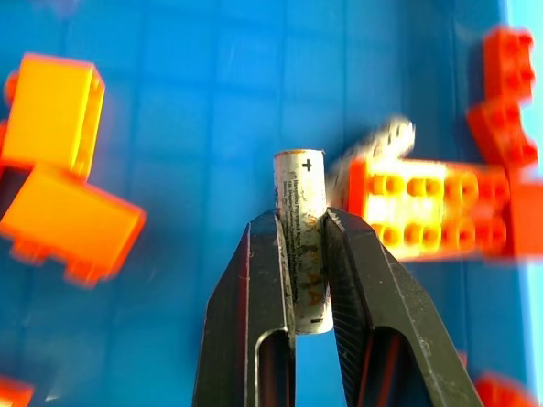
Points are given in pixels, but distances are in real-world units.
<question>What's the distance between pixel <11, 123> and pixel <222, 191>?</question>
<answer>2.7 in</answer>
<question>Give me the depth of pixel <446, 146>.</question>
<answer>6.2 in</answer>
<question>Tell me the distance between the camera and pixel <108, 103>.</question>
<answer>5.1 in</answer>
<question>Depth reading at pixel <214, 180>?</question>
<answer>5.3 in</answer>
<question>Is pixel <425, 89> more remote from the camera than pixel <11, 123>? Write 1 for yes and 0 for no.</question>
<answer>1</answer>
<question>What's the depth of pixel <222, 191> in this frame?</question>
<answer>5.3 in</answer>
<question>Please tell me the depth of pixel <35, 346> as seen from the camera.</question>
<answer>4.5 in</answer>
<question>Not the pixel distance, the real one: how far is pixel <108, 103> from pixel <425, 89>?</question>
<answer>5.3 in</answer>
